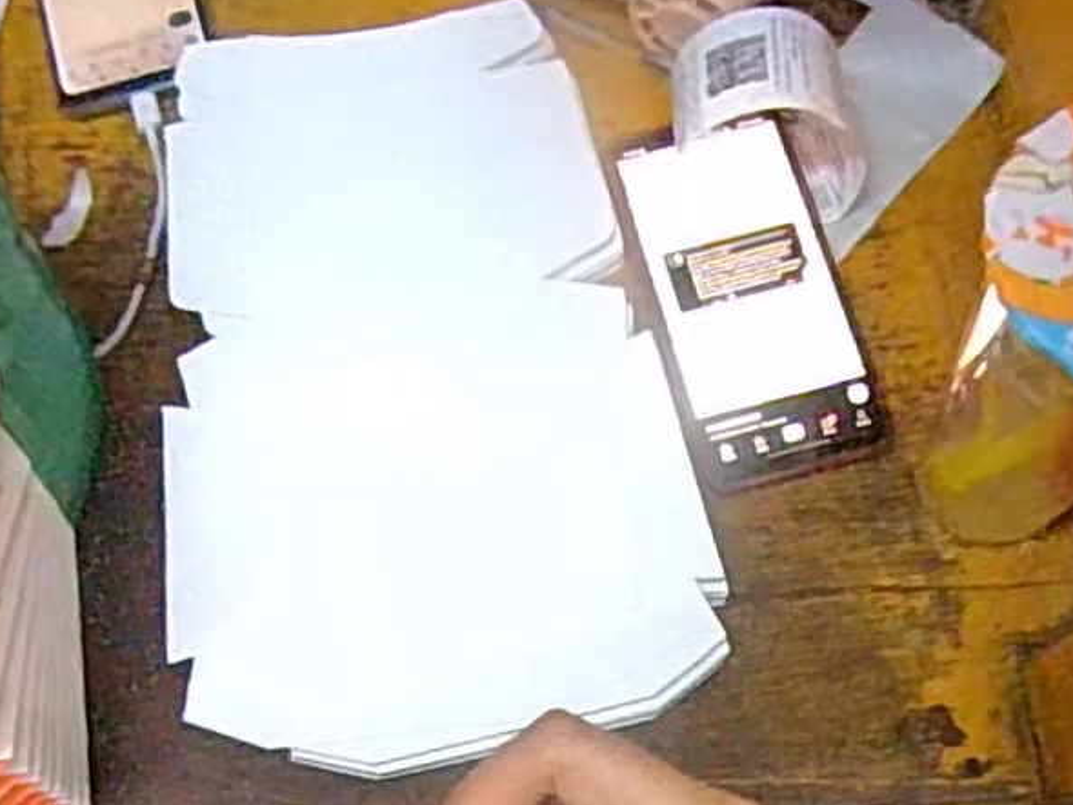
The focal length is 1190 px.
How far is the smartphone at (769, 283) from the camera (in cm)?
49.5
